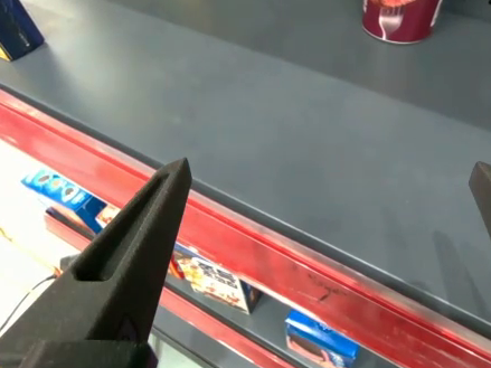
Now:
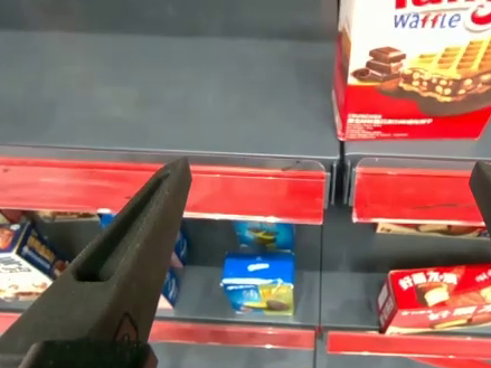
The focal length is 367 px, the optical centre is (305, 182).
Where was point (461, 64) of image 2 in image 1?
out of view
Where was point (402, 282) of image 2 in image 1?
out of view
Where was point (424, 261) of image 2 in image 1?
out of view
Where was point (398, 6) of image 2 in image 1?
out of view
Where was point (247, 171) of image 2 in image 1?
out of view
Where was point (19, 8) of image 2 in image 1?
[393, 70]
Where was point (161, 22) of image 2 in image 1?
out of view
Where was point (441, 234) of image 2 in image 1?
out of view
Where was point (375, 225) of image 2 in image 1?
out of view
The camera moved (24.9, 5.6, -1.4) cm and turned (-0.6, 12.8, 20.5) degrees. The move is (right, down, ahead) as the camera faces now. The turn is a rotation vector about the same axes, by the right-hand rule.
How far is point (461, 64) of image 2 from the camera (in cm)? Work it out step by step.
Match in image 1: out of view, so can't triangulate
Depth ≈ 20.2 cm
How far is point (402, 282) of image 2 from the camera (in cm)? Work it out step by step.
Match in image 1: out of view, so can't triangulate
Depth ≈ 50.5 cm
